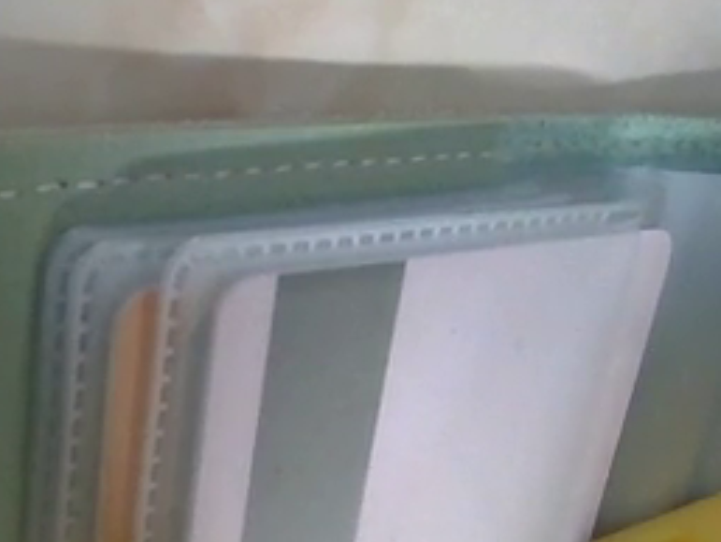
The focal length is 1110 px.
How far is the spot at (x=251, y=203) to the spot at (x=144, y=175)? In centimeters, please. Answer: Around 1.0cm.
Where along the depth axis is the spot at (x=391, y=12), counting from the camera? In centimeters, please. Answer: I'd estimate 9.5cm.
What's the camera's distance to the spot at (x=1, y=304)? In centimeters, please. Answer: I'd estimate 7.0cm.
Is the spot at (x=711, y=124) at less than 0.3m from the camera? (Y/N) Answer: Y
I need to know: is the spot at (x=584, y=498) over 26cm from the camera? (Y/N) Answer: N
